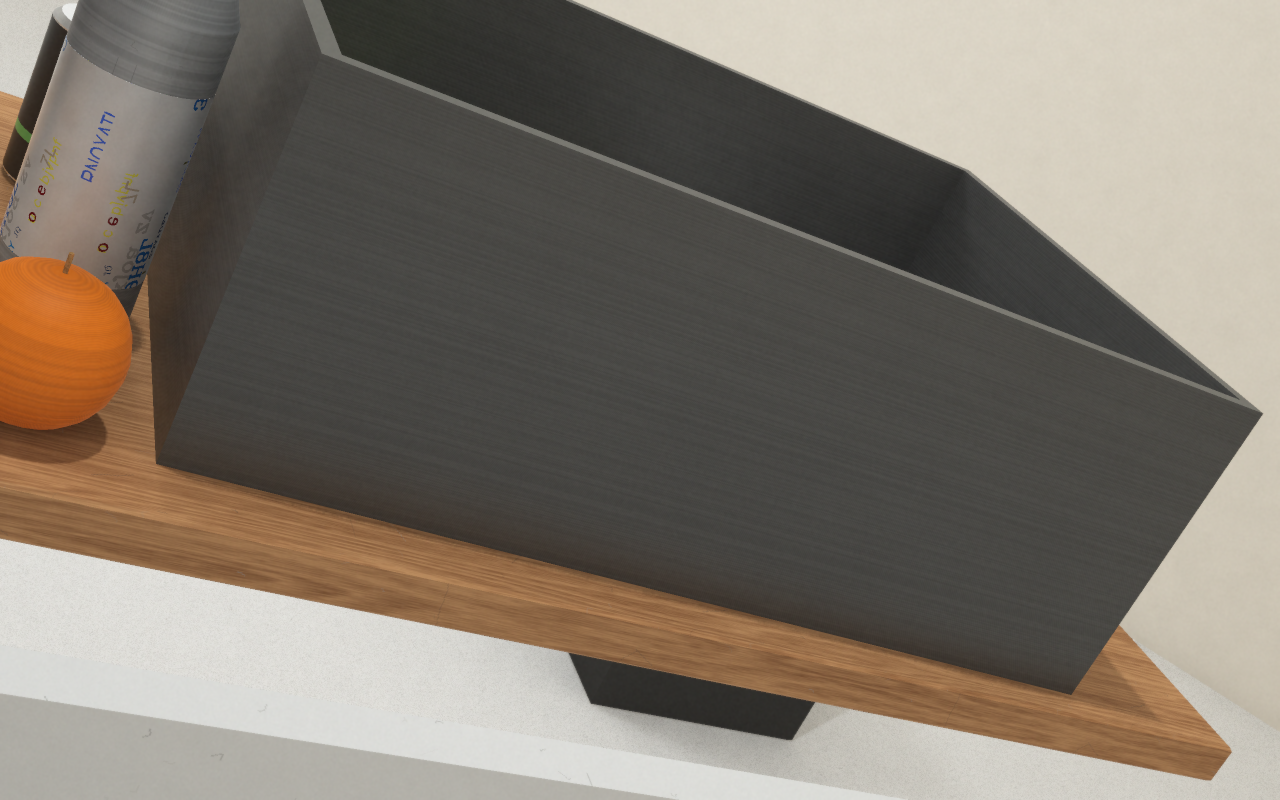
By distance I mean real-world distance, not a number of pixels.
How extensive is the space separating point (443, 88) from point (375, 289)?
0.403m

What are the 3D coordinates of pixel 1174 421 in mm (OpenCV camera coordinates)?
(316, 13, 954)

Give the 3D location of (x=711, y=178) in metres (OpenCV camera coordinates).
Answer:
(0.055, -0.169, 1.231)

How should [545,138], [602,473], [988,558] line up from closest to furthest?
1. [545,138]
2. [602,473]
3. [988,558]

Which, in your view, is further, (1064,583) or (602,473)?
(1064,583)

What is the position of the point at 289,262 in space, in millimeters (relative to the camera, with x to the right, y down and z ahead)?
(-163, -64, 752)

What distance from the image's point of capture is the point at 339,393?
31.19 inches

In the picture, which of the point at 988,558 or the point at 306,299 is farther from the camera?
the point at 988,558

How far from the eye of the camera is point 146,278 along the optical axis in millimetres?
961

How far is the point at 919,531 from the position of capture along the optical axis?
94.1cm

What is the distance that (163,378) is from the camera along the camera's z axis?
82.7 cm

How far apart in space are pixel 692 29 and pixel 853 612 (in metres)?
3.317

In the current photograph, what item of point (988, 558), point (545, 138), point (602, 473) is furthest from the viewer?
point (988, 558)

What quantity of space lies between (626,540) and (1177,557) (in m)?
3.241

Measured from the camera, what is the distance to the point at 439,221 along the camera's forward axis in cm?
76.2

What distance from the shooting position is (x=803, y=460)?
892mm

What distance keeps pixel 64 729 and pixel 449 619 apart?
406 mm

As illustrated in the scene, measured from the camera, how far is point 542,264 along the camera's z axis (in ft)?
2.587

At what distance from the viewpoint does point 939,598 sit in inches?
38.26

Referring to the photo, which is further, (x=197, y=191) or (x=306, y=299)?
(x=197, y=191)

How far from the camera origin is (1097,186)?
148.57 inches

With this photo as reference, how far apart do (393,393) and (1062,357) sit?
37.6cm

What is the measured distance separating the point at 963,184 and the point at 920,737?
186.7 cm
